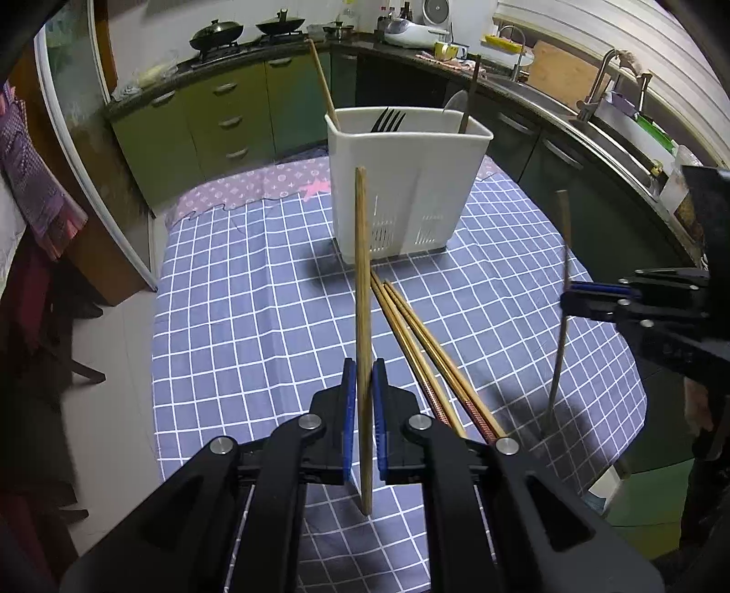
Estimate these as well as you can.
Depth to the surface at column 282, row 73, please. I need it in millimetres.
1143 mm

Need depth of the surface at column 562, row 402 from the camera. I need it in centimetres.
23.6 cm

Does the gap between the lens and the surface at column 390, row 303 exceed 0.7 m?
no

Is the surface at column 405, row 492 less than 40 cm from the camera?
yes

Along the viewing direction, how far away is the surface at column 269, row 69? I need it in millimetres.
1079 mm

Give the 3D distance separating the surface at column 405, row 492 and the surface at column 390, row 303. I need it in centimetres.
18.5 cm

